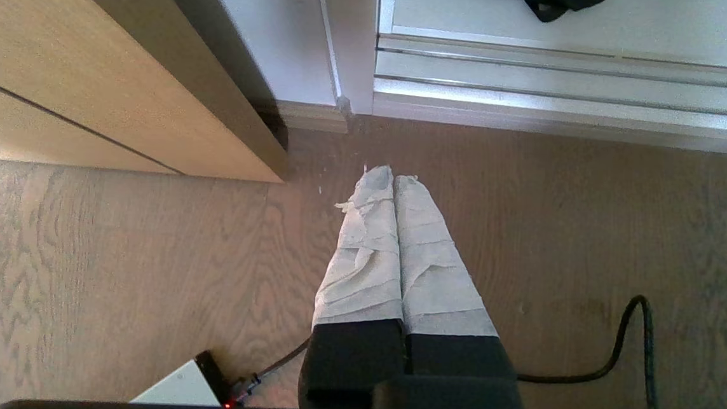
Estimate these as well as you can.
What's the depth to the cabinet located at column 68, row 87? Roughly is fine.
29 cm
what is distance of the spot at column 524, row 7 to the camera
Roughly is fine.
61 cm
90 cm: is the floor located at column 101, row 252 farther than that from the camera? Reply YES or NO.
NO
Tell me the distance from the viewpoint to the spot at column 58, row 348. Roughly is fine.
62 cm
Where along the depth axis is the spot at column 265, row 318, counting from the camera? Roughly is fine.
63 cm
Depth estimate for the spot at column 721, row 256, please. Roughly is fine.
64 cm
